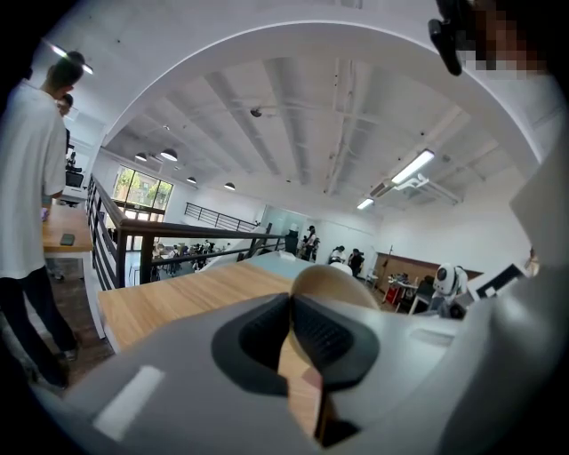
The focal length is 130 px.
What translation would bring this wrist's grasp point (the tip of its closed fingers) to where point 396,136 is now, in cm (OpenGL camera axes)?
(209.9, 180.1, -173.9)

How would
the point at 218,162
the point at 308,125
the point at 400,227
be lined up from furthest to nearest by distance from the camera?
the point at 218,162
the point at 400,227
the point at 308,125

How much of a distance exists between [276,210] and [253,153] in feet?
9.16

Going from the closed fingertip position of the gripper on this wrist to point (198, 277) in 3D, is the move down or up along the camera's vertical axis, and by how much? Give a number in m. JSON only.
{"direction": "down", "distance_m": 0.260}

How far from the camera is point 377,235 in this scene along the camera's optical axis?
546.7 cm

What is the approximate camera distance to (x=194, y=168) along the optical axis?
6.11m

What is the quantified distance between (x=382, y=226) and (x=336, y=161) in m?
3.94

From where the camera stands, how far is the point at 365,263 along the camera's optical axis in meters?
5.47

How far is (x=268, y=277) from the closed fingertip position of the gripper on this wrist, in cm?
110.8

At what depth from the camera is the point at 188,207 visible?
6.47m

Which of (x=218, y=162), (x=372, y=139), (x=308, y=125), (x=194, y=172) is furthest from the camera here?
(x=194, y=172)

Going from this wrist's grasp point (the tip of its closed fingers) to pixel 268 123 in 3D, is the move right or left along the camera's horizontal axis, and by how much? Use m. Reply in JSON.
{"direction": "left", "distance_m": 0.508}

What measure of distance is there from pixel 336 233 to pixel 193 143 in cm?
706.1

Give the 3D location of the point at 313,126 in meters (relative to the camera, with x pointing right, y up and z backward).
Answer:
(0.614, 2.376, -2.706)

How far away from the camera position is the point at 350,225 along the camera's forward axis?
5731 mm

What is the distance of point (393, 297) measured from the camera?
3165mm

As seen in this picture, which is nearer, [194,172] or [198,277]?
[198,277]

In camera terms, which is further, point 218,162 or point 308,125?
point 218,162

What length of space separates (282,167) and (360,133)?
378.0cm

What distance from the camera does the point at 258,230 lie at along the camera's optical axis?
5.14 metres

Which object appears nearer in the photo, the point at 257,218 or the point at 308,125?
the point at 308,125

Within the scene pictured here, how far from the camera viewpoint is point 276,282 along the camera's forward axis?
108.2cm

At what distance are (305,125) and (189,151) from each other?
200.70 inches

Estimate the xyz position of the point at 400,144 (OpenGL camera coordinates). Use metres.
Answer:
(2.293, 1.680, -1.975)

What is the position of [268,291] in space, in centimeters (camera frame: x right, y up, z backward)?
(-13.5, -44.9, -88.1)

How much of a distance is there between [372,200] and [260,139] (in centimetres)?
423.0

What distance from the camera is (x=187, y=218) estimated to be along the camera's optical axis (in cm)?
641.7
